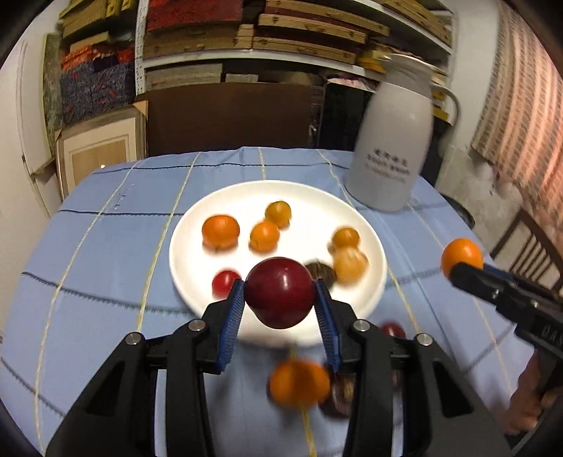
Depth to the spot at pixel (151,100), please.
77.1 centimeters

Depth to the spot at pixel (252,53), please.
75.9 centimeters

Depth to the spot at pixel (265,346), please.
18.6 centimeters

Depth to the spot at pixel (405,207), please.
40.9 centimeters

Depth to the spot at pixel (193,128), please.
91.2 centimeters

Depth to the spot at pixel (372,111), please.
31.2 centimeters

